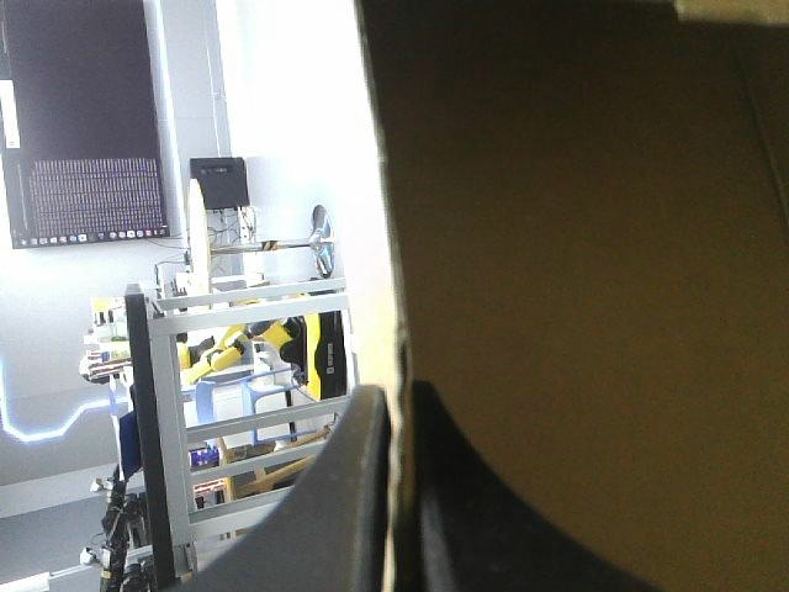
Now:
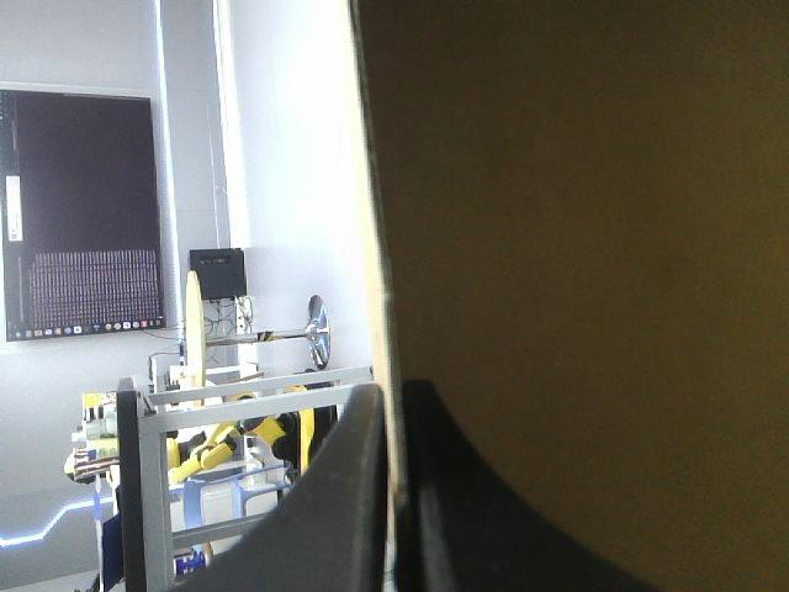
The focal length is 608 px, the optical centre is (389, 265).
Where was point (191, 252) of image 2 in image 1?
[192, 160]
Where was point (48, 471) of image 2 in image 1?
[63, 372]
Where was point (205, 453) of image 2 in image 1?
[215, 356]
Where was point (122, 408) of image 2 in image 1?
[131, 314]
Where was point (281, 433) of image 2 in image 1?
[288, 338]
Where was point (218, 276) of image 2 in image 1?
[220, 186]
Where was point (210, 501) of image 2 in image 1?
[221, 401]
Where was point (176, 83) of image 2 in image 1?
out of view
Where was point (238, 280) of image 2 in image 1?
[240, 190]
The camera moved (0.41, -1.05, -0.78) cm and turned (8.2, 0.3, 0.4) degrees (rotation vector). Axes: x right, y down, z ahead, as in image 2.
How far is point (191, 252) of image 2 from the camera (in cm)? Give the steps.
In image 1: (192, 160)
Lens distortion: small
Corrected for the turn = (192, 160) rotated by (-8.2, -0.3, -0.4) degrees = (191, 249)
Shift in y = 249 - 252 = -3 px, too small to triangulate
Estimated depth ≈ 452.0 cm
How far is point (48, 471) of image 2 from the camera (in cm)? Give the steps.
In image 1: (63, 372)
Lens distortion: small
Corrected for the turn = (63, 372) rotated by (-8.2, -0.3, -0.4) degrees = (48, 468)
Shift in y = 468 - 471 = -3 px, too small to triangulate
Estimated depth ≈ 420.7 cm
